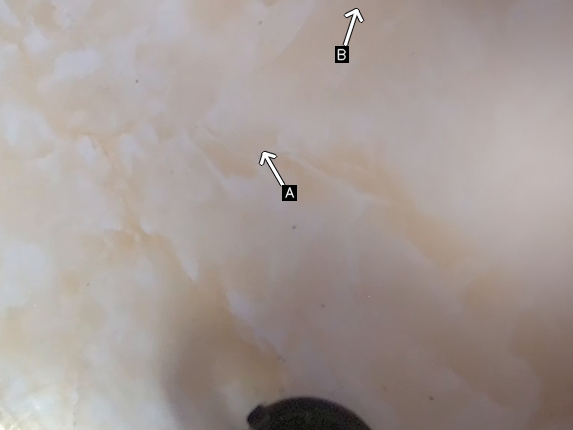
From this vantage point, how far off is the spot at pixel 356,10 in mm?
133 mm
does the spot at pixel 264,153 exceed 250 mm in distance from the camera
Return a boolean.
false
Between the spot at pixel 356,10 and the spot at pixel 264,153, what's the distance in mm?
41 mm
